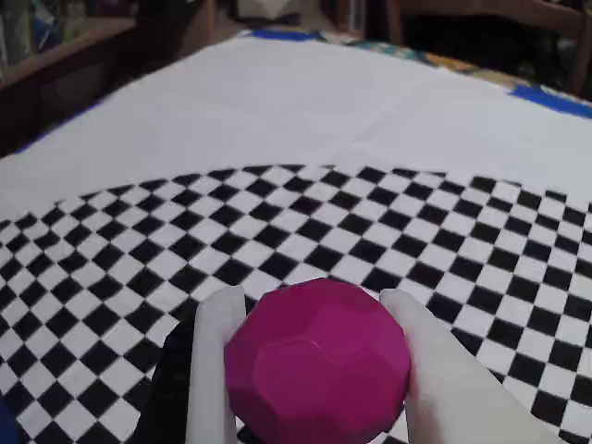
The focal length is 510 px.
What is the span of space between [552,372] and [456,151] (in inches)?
9.41

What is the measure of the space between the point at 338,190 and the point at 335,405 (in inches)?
12.09

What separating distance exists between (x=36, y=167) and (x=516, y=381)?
44.6 cm

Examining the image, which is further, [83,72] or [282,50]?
[83,72]

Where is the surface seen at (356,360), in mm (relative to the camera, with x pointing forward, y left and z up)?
(82, -4, -24)

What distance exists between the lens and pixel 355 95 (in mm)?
529

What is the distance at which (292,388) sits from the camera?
8.0 centimetres

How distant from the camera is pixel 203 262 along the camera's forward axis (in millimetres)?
316

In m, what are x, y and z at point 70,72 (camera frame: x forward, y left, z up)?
(1.172, 0.725, 0.404)

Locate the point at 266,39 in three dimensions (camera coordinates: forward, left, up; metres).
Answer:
(0.700, 0.096, 0.263)

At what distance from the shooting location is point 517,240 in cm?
33.6

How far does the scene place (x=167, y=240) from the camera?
1.089ft

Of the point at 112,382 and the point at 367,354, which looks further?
the point at 112,382

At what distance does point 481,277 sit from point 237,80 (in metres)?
0.383

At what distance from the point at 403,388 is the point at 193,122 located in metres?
0.435

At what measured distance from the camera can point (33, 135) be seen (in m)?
1.114

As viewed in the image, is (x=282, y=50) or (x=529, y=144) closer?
(x=529, y=144)

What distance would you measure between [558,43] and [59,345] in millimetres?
986

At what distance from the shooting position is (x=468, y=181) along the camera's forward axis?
1.300 ft

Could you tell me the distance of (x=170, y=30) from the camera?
1242 millimetres

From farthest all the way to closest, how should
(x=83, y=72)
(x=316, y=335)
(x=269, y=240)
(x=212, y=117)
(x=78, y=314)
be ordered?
(x=83, y=72), (x=212, y=117), (x=269, y=240), (x=78, y=314), (x=316, y=335)

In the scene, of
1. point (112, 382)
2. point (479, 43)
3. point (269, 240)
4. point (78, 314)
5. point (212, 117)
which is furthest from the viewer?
point (479, 43)

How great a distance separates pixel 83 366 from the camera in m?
0.243
